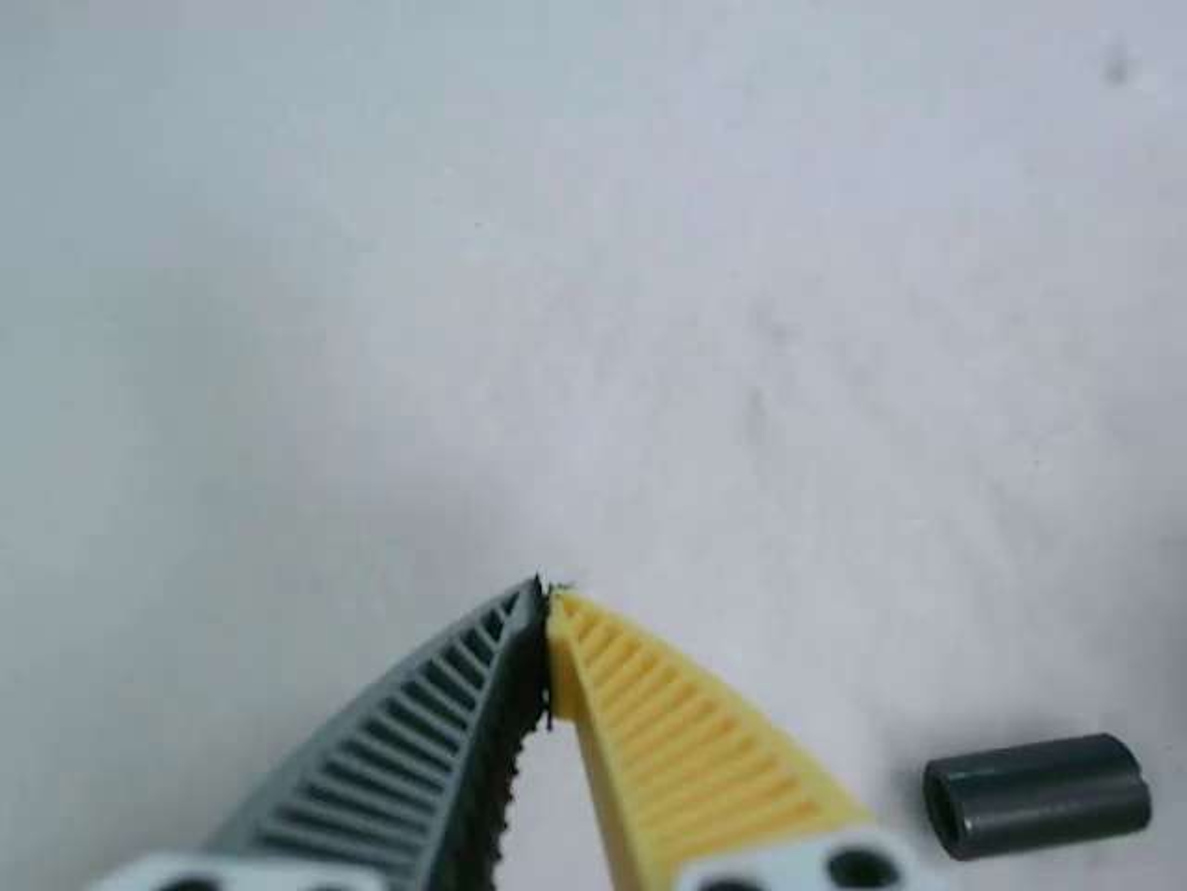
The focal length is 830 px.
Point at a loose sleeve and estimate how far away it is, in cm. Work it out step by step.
Location: (1039, 797)
Endpoints: (928, 814), (1143, 778)
Span in pixels = sqrt((1143 - 928)**2 + (814 - 778)**2) = 218 px
True span ~ 4.1 cm
Distance = focal length * true span / span in pixels = 830 * 4.1 / 218 = 15.6 cm
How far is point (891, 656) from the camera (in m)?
0.182
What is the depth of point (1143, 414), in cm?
19.8
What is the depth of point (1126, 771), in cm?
16.1
